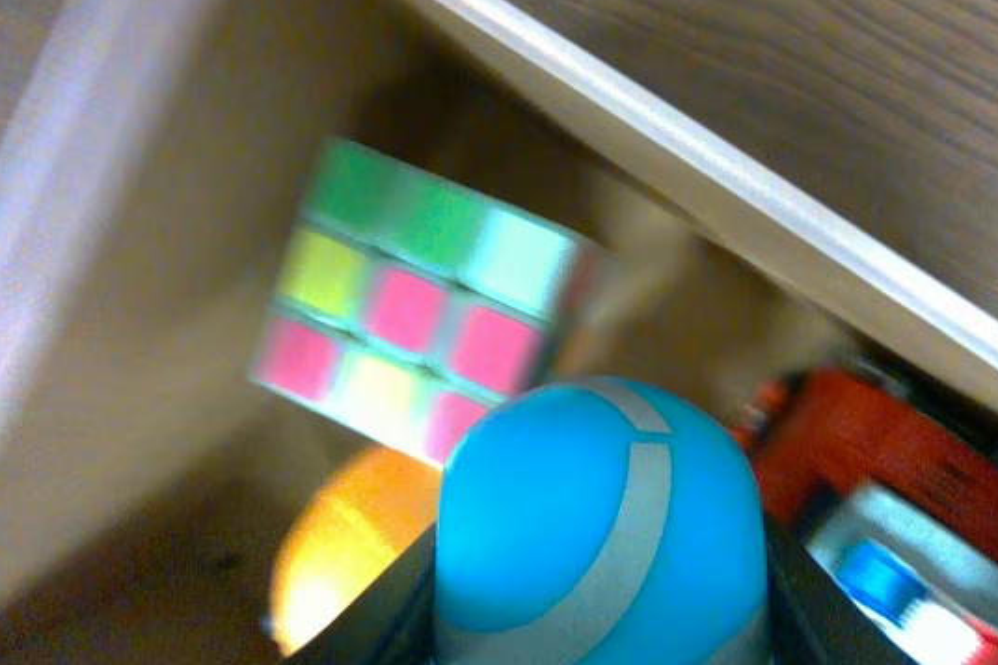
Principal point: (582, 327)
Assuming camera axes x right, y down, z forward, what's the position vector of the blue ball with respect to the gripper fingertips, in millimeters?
[2, -10, -25]
